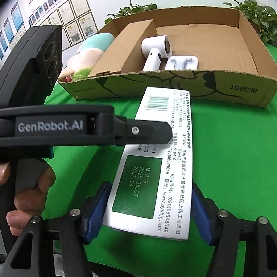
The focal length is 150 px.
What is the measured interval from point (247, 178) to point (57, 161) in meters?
0.27

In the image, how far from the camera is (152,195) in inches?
3.84

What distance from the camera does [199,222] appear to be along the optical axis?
75 mm

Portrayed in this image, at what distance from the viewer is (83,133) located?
6.6 cm

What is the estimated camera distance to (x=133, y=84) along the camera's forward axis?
216mm

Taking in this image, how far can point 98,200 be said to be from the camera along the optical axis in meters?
0.09

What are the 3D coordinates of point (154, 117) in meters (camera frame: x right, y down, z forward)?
(0.016, -0.021, 0.143)

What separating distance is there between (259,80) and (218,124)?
0.09 meters

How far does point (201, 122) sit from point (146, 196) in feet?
0.41

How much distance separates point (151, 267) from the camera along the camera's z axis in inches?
3.77

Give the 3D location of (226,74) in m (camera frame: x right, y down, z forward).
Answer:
(0.104, -0.080, 0.139)

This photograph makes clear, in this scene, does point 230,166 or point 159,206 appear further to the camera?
point 230,166

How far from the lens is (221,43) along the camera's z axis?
25.9 cm

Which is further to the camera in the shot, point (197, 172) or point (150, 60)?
point (150, 60)

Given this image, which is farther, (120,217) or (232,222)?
(120,217)

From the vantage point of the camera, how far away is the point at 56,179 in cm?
19.2
